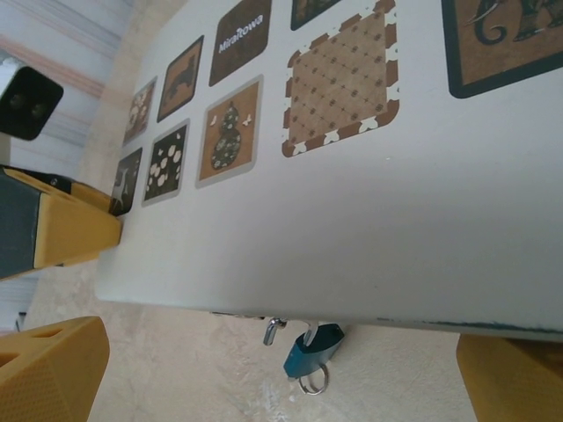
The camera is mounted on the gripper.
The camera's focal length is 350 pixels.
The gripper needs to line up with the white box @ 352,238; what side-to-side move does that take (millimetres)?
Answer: 17 mm right or so.
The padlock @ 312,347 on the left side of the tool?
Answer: no
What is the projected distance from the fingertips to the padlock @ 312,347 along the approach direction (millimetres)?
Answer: That'd be 44 mm.
